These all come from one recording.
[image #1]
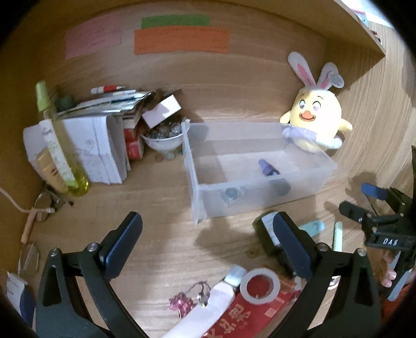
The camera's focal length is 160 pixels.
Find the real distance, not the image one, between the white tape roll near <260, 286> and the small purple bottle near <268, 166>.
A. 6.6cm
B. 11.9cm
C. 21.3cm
C. 21.3cm
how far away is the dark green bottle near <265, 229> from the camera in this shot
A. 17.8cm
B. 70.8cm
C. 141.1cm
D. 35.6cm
A. 17.8cm
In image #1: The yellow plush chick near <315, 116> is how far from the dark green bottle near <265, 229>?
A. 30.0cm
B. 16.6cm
A. 30.0cm
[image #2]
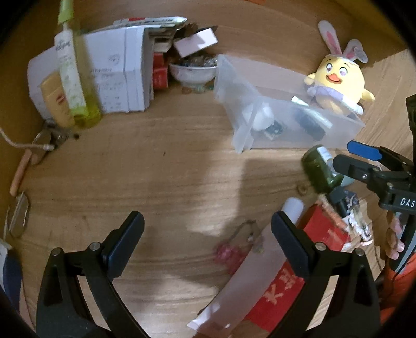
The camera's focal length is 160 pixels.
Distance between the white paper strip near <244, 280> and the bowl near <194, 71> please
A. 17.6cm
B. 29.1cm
B. 29.1cm
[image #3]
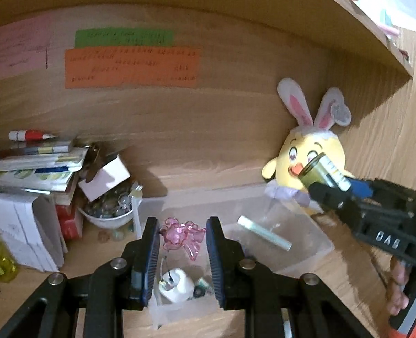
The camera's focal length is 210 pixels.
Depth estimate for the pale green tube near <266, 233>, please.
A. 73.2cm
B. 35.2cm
B. 35.2cm
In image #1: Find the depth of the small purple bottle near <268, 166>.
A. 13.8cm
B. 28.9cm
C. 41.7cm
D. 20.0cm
B. 28.9cm
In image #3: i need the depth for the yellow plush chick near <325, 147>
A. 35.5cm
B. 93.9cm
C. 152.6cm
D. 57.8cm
A. 35.5cm
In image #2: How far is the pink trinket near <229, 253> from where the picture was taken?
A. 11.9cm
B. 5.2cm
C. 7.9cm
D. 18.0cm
A. 11.9cm
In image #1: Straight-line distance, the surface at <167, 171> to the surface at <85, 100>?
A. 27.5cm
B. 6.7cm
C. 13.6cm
A. 27.5cm
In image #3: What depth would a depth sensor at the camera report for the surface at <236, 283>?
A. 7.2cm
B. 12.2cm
A. 7.2cm
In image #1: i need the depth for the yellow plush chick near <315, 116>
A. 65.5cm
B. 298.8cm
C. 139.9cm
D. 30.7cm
D. 30.7cm
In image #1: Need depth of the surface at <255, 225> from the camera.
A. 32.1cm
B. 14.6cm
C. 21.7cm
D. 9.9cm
C. 21.7cm
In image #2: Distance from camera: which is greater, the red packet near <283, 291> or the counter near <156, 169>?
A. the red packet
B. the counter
B. the counter
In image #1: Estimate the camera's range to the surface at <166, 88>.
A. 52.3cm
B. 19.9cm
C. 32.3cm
C. 32.3cm
